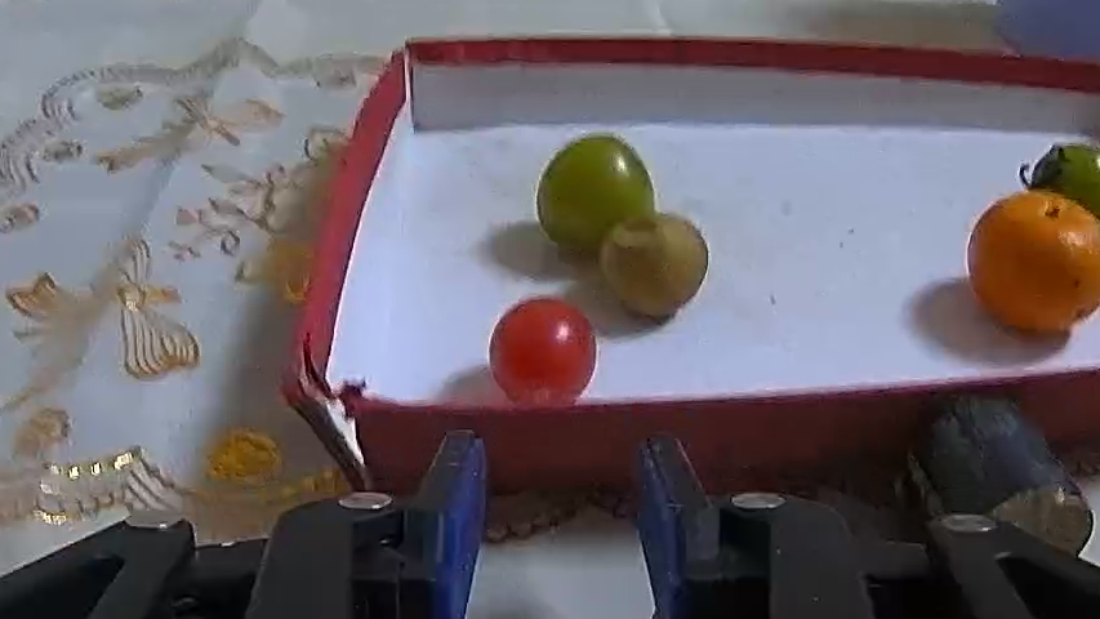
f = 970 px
How broad is the brownish round fruit at pixel [651, 258], in metres? Return JSON. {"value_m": 0.028}
In terms of distance to the camera, which is greater: the red tray or the red cherry tomato at pixel [544, 352]? Return JSON. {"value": "red tray"}
